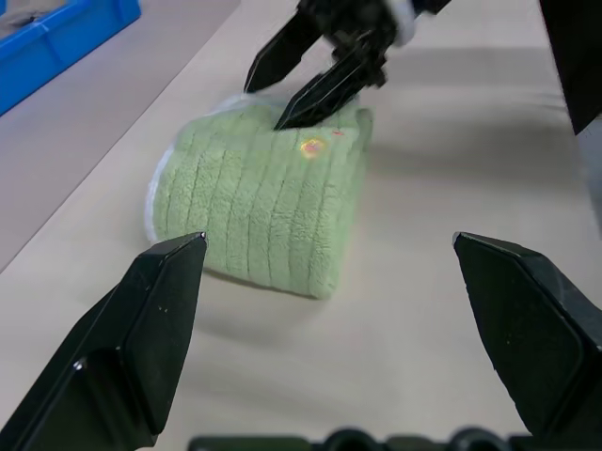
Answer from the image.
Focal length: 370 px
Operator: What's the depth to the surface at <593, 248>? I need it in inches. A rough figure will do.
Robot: 9 in, roughly.
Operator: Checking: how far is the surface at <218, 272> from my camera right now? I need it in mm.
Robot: Roughly 226 mm from the viewpoint.
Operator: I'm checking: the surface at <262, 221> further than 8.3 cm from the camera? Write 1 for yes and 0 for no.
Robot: 1
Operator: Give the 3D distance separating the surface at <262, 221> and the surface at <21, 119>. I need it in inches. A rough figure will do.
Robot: Roughly 14 in in a straight line.
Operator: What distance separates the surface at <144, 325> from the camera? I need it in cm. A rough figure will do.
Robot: 6 cm from the camera.
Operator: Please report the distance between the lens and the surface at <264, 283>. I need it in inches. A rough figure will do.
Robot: Around 8 in.
